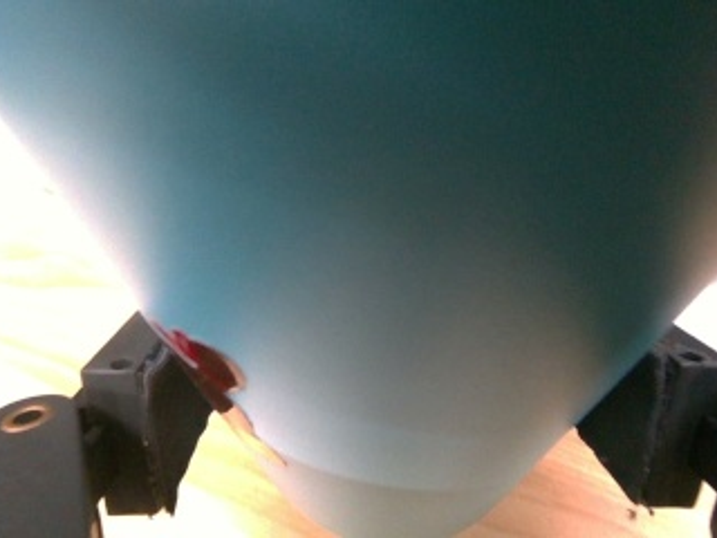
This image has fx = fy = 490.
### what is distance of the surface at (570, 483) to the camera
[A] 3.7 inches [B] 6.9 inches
B

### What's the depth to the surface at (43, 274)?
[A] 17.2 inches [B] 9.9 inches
B

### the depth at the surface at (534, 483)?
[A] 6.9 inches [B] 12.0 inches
A

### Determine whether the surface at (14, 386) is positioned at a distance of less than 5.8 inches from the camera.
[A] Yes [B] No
B

